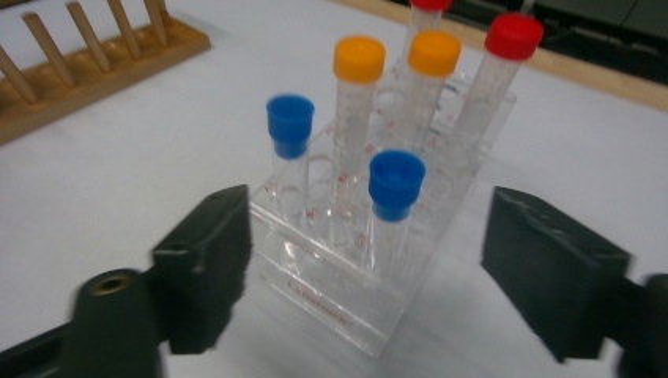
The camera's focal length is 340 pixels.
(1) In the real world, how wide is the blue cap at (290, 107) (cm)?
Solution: About 1.5 cm.
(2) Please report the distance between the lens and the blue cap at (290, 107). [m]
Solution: About 0.117 m.
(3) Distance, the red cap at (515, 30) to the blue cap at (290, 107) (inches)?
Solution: About 3.9 in.
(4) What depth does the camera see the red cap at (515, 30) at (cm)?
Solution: About 14.0 cm.
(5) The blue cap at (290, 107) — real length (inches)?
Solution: About 0.9 in.
